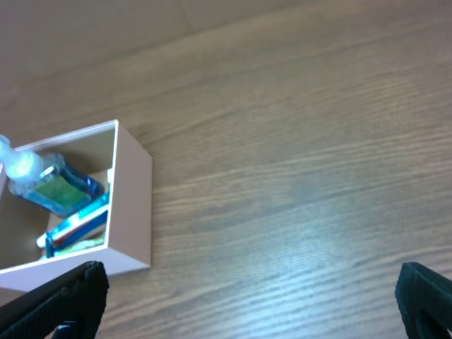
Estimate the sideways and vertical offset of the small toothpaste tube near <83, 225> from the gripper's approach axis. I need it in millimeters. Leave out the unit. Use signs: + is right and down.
[-244, 193]

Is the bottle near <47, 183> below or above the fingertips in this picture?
above

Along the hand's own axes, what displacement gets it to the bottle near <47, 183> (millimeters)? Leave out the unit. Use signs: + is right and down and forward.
[-276, 121, 297]

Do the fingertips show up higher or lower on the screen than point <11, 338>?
higher

